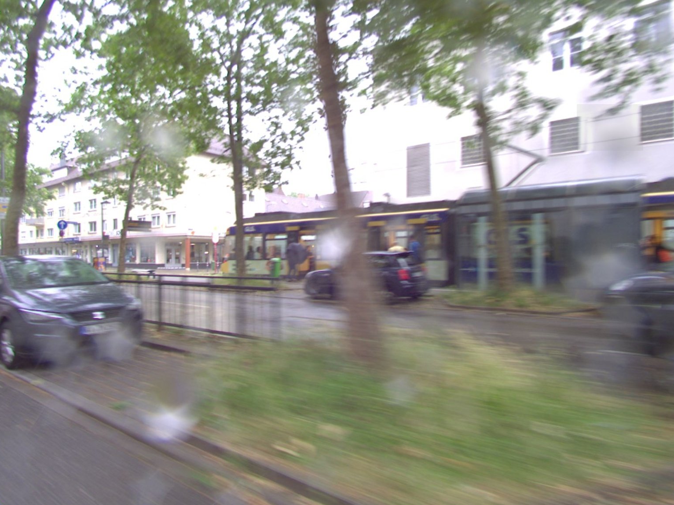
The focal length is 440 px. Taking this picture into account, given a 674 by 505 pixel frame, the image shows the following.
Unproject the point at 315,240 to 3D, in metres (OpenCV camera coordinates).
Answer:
(-0.92, -0.51, 18.34)

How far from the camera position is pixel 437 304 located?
471 inches

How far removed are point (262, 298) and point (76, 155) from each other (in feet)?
43.1

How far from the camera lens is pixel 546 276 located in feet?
44.1

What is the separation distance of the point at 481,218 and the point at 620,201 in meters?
3.10

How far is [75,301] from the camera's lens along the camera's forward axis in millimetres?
5462

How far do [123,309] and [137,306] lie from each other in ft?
1.12

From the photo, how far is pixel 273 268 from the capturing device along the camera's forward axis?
19834 millimetres

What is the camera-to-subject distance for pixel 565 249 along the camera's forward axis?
36.9 ft

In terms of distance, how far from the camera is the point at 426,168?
24132mm

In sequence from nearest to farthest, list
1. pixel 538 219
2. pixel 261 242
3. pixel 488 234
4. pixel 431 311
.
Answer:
1. pixel 431 311
2. pixel 488 234
3. pixel 538 219
4. pixel 261 242

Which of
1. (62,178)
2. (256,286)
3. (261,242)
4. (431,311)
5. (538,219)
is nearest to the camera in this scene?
(431,311)

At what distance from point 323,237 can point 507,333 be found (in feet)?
29.8

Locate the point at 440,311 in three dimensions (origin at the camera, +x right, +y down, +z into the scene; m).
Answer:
(2.48, 1.40, 10.90)

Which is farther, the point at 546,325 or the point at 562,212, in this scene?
the point at 562,212

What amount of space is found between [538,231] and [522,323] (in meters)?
4.31

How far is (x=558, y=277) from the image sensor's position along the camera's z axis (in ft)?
37.5

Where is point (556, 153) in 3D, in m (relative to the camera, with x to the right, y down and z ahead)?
(9.81, -4.34, 20.62)

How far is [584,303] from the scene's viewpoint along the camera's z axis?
34.3 feet

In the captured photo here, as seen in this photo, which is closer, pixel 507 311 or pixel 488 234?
pixel 507 311

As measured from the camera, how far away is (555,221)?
13318mm

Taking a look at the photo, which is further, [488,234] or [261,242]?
[261,242]

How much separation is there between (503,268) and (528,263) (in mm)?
1673
